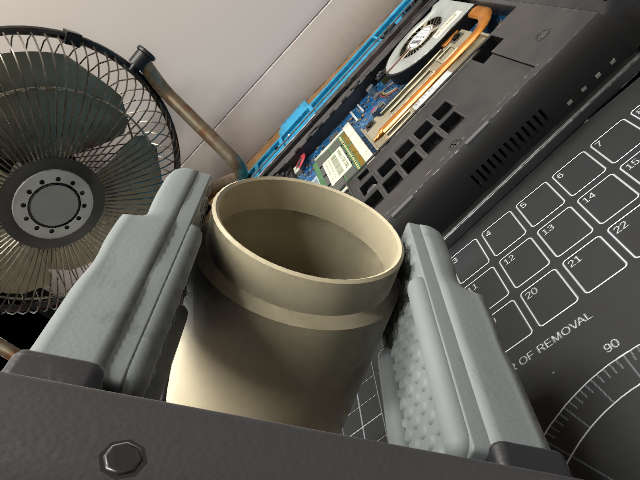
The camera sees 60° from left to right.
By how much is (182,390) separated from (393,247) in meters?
0.067

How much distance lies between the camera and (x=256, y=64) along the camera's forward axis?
578 millimetres

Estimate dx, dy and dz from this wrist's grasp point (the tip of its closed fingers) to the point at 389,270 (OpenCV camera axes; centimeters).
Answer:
(2.2, 0.7, -2.6)

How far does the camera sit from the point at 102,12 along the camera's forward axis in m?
0.542

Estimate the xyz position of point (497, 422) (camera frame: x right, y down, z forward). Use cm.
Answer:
(2.9, 3.0, 9.0)

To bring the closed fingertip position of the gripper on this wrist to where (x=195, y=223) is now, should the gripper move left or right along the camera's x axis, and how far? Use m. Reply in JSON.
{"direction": "left", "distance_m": 0.023}

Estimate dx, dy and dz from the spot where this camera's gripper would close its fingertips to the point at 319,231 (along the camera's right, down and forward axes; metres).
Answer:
(0.005, -0.003, 0.014)

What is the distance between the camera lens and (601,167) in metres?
0.200

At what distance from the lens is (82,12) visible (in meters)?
0.541

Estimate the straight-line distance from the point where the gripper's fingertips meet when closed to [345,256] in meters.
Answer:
0.019

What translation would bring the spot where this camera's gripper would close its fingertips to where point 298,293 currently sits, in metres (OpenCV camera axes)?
(0.001, 0.011, -0.035)

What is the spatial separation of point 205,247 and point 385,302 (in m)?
0.045

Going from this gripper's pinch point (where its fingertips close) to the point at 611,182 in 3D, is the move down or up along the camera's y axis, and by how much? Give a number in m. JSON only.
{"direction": "up", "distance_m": 0.020}

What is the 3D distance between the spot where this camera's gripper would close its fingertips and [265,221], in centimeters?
1.6

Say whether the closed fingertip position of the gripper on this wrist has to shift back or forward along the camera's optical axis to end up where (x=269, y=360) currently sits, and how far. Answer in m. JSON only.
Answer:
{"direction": "back", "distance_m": 0.029}

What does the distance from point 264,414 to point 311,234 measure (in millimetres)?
57

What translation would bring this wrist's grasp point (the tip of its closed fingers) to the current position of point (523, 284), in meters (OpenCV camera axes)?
(0.077, 0.015, 0.041)

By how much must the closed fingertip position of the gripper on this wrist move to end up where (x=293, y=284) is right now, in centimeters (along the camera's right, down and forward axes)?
(0.0, 0.9, -3.6)

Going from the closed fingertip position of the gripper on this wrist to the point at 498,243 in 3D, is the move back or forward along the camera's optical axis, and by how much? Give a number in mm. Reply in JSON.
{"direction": "forward", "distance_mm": 63}

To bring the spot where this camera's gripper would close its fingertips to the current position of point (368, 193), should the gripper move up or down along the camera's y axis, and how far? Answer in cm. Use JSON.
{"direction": "up", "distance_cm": 2.3}
